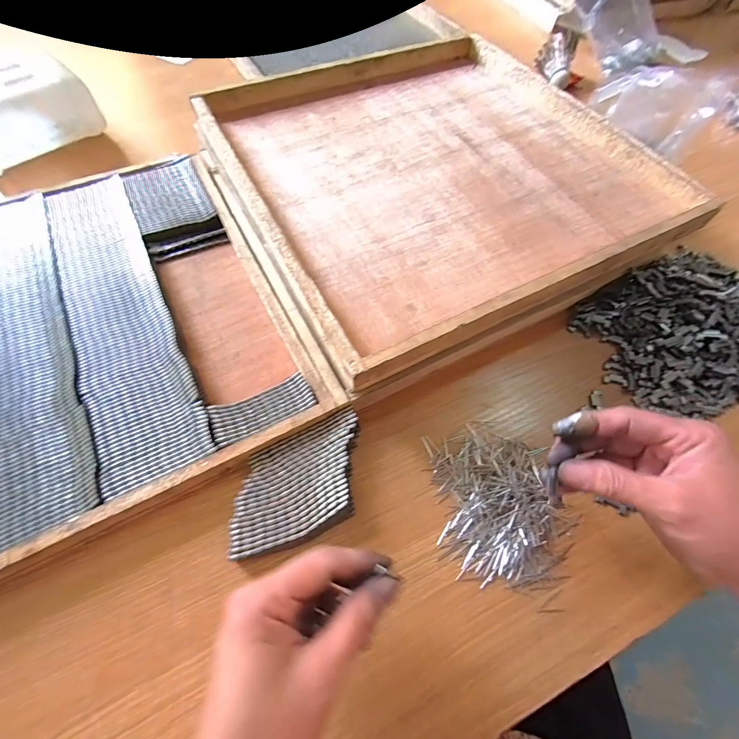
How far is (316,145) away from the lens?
0.392 meters

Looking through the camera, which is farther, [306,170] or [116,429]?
[306,170]

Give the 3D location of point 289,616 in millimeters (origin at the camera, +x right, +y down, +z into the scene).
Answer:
(-38, 116, 162)

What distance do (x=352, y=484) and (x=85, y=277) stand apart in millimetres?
330

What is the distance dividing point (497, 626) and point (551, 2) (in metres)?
1.070

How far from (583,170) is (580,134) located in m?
0.069

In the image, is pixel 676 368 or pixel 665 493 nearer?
pixel 665 493

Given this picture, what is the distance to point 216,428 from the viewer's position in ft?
0.897

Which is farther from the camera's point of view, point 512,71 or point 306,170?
point 512,71

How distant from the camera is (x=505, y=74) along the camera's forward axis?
46.7 centimetres

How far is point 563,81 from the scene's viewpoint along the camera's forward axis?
0.593 metres

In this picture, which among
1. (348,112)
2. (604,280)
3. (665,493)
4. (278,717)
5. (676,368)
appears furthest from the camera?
(348,112)

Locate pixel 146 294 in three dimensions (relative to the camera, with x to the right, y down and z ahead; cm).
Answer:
(-21.3, -7.1, 33.4)

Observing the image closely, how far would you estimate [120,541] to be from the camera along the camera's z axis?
25.2 centimetres

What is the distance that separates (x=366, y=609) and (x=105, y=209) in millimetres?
464

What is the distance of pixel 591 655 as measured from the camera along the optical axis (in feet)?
0.774

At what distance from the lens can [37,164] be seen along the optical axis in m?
0.463

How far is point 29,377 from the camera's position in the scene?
0.954ft

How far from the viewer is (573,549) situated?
0.875ft

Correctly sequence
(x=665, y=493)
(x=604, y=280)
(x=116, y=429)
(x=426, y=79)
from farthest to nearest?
1. (x=426, y=79)
2. (x=604, y=280)
3. (x=116, y=429)
4. (x=665, y=493)

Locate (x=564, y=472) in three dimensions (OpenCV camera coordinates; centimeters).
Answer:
(12.1, 6.4, 21.8)

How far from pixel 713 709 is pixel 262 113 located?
4.753ft

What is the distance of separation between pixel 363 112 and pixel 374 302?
29.0cm
